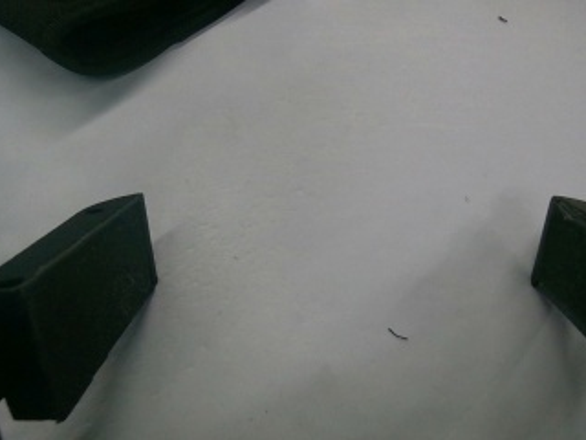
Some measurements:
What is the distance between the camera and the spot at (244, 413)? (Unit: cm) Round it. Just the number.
8
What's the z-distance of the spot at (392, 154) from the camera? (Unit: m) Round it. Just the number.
0.11
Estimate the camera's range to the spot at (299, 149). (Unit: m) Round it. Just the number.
0.11
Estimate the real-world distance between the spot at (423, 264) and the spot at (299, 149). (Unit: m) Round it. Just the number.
0.05
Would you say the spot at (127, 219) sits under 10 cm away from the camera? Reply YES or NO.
YES
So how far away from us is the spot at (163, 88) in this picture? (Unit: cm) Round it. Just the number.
12
